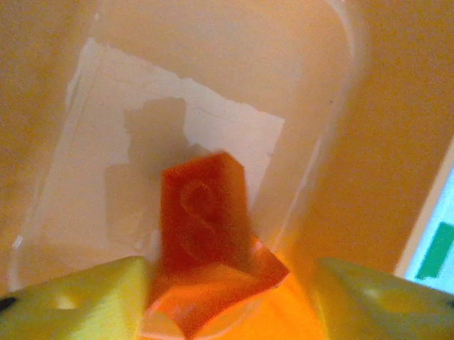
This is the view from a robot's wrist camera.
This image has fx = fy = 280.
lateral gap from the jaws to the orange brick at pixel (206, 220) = Left: 0.9 cm.
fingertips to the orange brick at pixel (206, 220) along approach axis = 1.6 cm.
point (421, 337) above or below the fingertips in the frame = Below.
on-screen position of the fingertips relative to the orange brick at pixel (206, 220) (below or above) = Below.
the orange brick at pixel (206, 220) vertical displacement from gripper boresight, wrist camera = Up: 0.9 cm.
